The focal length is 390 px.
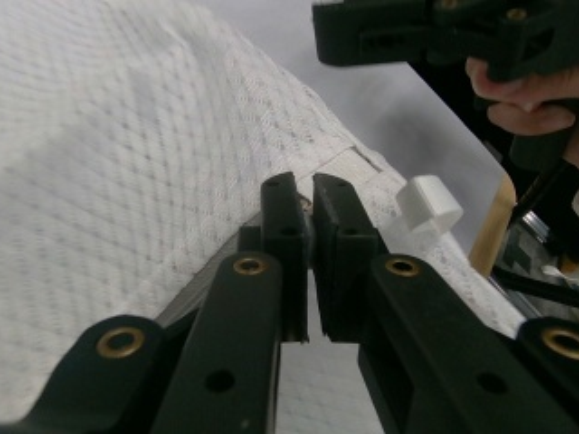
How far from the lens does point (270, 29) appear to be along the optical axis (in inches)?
9.54

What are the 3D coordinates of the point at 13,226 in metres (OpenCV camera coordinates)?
(-0.096, 0.003, 0.131)

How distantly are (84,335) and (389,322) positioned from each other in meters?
0.050

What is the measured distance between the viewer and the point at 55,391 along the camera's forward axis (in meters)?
0.050

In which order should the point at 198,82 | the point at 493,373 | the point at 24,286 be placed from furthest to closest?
1. the point at 198,82
2. the point at 24,286
3. the point at 493,373

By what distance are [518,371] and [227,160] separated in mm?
124

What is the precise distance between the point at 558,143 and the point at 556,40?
3.67 inches

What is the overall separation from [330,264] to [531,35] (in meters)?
0.105

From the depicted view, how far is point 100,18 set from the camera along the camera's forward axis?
0.589 feet

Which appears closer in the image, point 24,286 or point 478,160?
point 24,286

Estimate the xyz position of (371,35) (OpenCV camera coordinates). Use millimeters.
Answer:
(31, -69, 149)

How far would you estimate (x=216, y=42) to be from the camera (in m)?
0.172

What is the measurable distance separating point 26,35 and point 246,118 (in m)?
0.102

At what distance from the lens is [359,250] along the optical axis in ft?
0.271

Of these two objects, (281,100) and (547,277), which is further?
(547,277)

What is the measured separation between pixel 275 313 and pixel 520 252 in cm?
165.9

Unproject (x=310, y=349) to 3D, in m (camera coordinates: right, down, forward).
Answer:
(0.009, 0.056, 0.166)

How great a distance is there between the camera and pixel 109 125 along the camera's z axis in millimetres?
156

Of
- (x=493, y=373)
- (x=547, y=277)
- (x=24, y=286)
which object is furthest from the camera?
(x=547, y=277)

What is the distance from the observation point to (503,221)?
11.86 inches

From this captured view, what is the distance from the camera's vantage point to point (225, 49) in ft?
0.558

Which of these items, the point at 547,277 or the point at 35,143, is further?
the point at 547,277

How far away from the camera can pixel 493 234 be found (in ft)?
0.923
